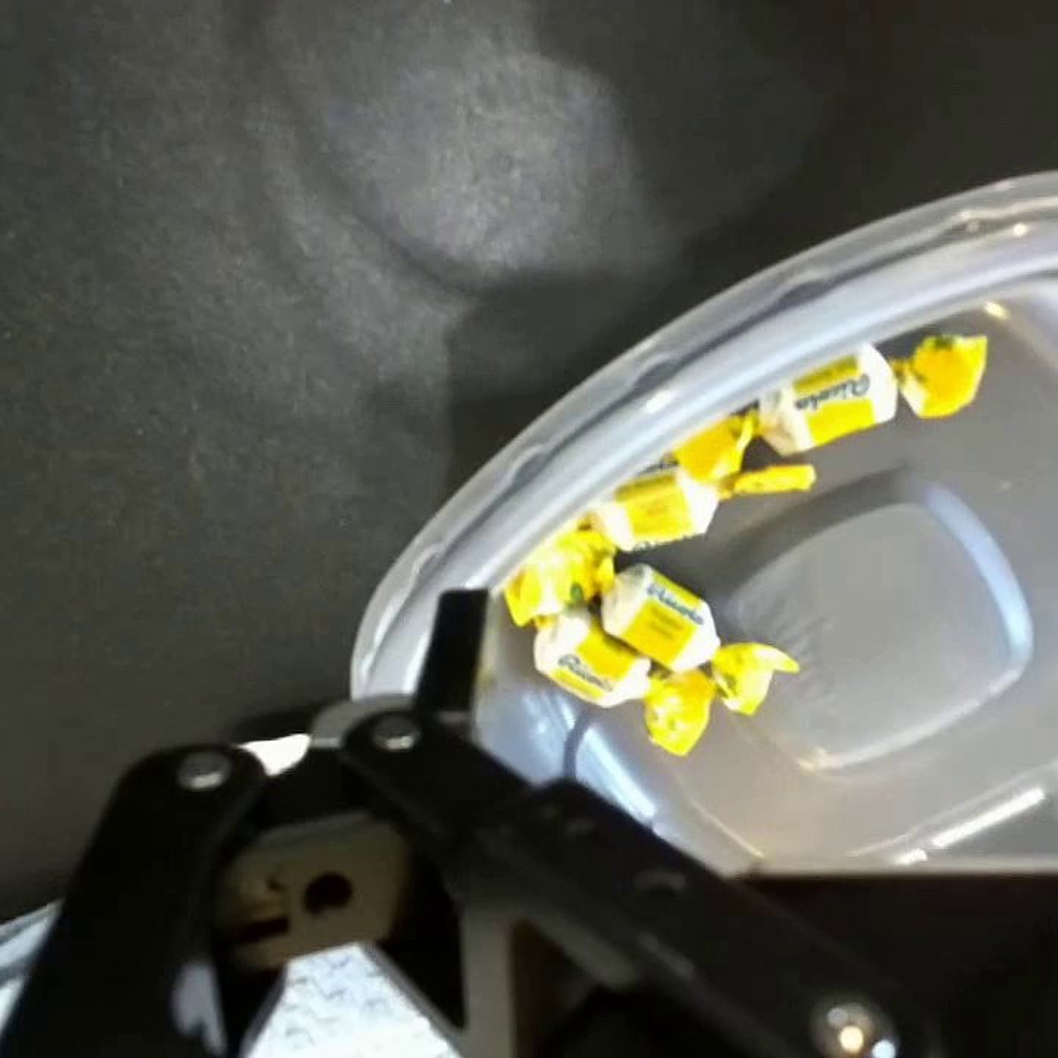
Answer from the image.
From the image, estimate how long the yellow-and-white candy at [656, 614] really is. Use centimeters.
2.6 centimeters
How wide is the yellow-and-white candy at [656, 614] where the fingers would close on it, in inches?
0.6 inches
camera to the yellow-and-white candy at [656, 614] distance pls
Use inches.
8.6 inches
